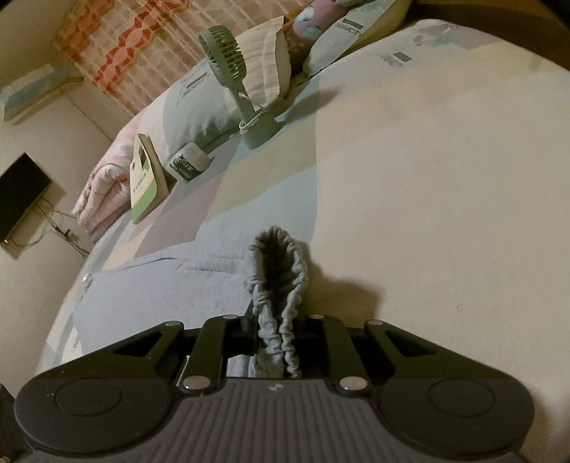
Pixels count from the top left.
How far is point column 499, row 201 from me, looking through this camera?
About 106 millimeters.
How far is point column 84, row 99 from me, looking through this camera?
About 2023 millimeters.
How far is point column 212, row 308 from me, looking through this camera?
About 216 millimeters.
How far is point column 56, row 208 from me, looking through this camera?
About 1679 millimeters.
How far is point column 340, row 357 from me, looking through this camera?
About 71 millimeters.
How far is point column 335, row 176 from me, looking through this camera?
About 220 millimeters.
